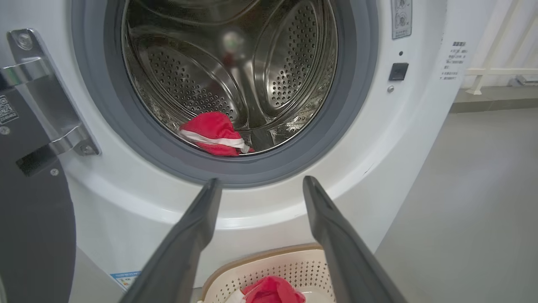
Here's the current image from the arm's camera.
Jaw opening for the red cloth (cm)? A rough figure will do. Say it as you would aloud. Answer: Seven centimetres.
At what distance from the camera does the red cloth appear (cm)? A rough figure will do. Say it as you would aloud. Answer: Thirty-six centimetres.
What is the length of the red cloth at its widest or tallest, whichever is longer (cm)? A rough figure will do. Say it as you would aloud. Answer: Eleven centimetres.
